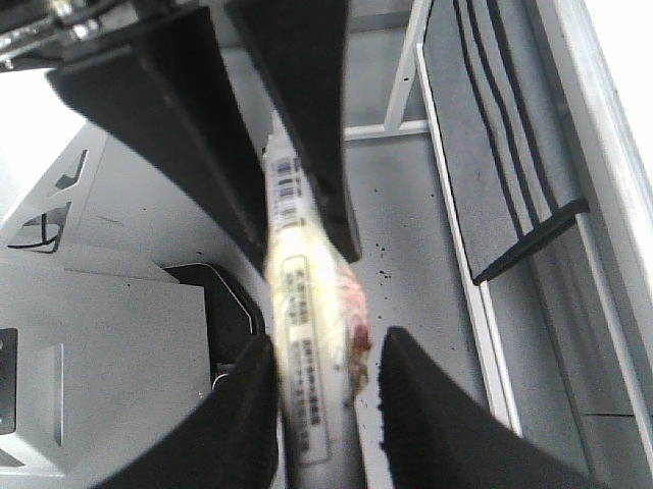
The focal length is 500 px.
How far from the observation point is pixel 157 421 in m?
0.682

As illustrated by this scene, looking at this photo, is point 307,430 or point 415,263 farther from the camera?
point 415,263

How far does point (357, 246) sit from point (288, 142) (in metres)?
0.033

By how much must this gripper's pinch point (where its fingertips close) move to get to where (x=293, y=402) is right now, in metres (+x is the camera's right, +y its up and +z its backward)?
(-0.008, 0.000, 0.024)

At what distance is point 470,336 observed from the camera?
3.550 ft

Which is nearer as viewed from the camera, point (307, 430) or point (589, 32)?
point (307, 430)

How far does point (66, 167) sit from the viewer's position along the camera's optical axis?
464mm

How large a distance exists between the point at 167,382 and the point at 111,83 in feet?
2.322

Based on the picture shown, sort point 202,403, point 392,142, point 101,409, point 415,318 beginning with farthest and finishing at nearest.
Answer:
point 392,142 → point 415,318 → point 101,409 → point 202,403

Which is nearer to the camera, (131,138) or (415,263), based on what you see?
(131,138)

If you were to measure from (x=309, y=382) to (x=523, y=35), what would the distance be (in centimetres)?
47.0

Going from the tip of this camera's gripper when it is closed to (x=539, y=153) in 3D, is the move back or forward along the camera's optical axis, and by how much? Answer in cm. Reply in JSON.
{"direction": "forward", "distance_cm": 34.2}

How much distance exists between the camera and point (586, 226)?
0.413m

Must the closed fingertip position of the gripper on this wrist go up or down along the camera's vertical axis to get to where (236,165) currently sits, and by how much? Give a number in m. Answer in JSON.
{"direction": "up", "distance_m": 0.048}

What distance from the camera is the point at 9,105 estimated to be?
1.459 feet

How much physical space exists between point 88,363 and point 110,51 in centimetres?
56.5

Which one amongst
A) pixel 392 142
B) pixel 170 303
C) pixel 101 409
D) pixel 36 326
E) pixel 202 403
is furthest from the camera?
pixel 392 142

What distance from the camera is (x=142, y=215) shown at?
1.167 m

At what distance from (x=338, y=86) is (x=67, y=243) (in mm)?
543

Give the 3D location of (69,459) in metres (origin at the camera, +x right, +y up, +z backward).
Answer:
(-0.264, -0.229, -0.510)

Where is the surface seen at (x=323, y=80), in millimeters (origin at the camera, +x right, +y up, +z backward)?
(-1, 30, -97)

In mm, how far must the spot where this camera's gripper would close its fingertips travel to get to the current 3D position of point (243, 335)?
876

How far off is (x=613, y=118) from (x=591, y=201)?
0.110 metres

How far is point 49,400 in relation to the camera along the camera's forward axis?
0.501 m

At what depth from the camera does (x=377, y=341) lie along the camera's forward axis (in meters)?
1.078

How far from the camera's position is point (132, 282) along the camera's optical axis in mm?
700

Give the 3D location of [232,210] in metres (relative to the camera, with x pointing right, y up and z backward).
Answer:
(-0.023, 0.005, -0.116)
